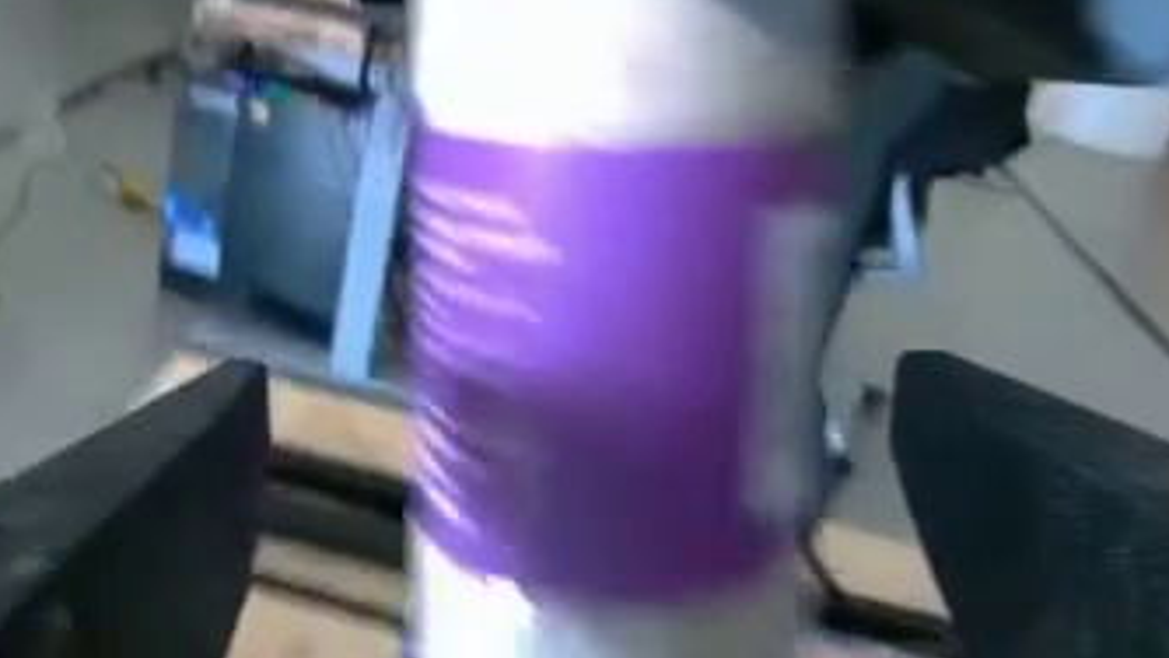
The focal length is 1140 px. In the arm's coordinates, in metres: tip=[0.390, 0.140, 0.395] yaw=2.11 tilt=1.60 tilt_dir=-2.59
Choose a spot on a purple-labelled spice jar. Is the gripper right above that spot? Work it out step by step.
Purple-labelled spice jar: pixel (628, 323)
Where the gripper would land: (535, 551)
Gap right in the image ≈ 0.005 m
Gap up in the image ≈ 0.008 m
Image right, in the arm's axes = (cos(yaw), sin(yaw)) = (cos(2.11), sin(2.11)) = (-0.513, 0.858)
Image up, in the arm's axes = (-sin(yaw), cos(yaw)) = (-0.858, -0.513)
Move = gap right * image right + gap up * image up = 0.005 * (-0.513, 0.858) + 0.008 * (-0.858, -0.513) = (-0.009, 0.000) m
Goal = tip + move = (0.390, 0.140) + (-0.009, 0.000) = (0.381, 0.140) m
Length of the move = sqrt((-0.009)^2 + 0.000^2) = 0.009 m
Lined up (within 0.02 m)? 0.009 < 0.02, so yes
